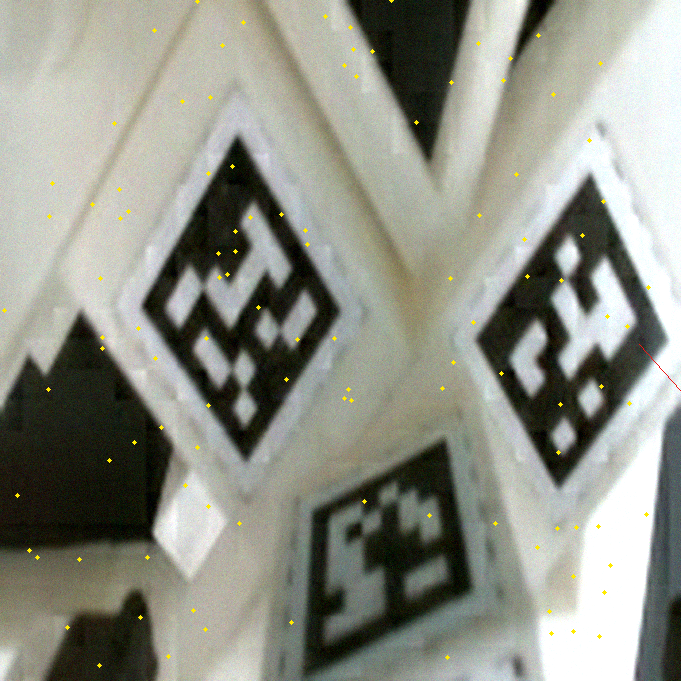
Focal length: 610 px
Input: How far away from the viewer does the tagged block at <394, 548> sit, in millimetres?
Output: 75 mm, roughly.
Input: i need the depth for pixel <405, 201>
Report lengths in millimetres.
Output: 90 mm.
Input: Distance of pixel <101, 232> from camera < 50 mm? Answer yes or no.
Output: no
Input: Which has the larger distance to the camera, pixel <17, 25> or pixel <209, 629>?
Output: Pixel <209, 629>, by depth.
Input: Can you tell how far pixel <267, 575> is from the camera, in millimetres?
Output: Somewhere near 96 mm.
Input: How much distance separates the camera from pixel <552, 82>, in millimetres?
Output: Approximately 86 mm.
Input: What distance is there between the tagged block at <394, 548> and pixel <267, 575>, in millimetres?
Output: Best guess: 28 mm.
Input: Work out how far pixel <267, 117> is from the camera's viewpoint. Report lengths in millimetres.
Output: That's 80 mm.
